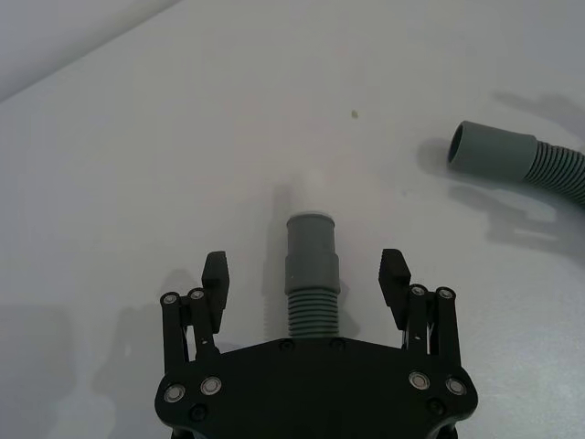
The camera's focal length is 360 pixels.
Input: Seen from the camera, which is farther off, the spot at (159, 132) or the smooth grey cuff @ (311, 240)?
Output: the spot at (159, 132)
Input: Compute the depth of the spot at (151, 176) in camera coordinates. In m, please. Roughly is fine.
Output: 0.24 m
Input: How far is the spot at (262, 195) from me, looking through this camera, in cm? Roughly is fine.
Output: 24 cm
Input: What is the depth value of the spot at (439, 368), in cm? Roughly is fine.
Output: 10 cm
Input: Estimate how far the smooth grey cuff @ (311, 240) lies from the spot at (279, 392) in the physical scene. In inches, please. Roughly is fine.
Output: 4 in
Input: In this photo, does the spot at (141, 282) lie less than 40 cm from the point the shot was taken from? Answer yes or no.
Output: yes
